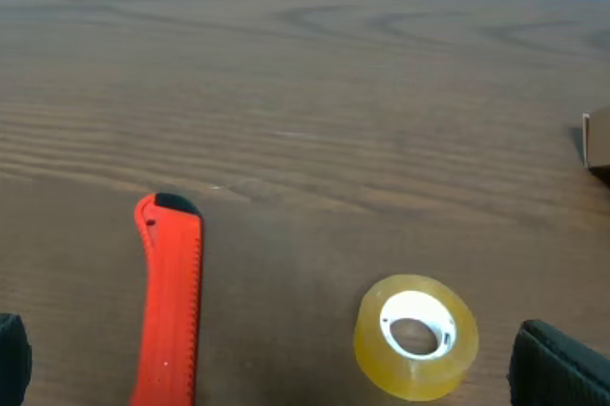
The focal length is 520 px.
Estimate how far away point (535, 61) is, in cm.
44.9
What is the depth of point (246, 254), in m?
0.288
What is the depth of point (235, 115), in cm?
38.1
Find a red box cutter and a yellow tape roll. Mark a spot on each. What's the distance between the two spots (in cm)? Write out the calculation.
Red box cutter: at (168, 218), depth ≈ 28.3 cm
Yellow tape roll: at (412, 376), depth ≈ 22.2 cm
Offset in the image plane ≈ 13.2 cm
Depth offset = 28.3 - 22.2 = 6.1 cm
Total distance = √(offset in the image plane² + depth offset²) = √(13.2² + 6.1²) = 14.5 cm
